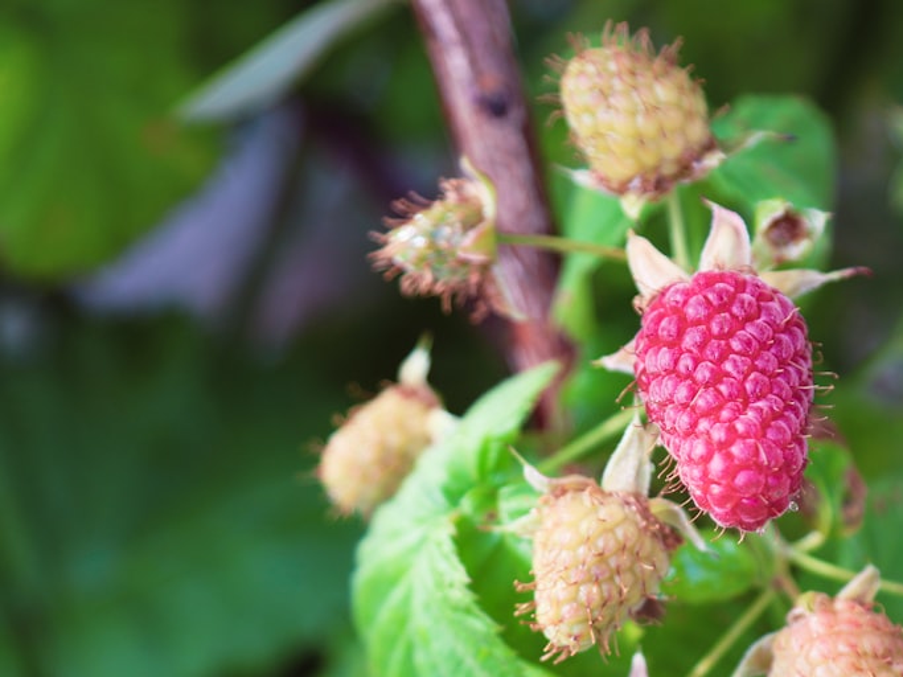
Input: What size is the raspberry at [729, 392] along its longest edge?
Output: 23mm.
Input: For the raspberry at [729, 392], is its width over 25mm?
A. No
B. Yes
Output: A
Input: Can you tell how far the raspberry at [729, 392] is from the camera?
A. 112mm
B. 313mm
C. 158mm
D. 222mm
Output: C
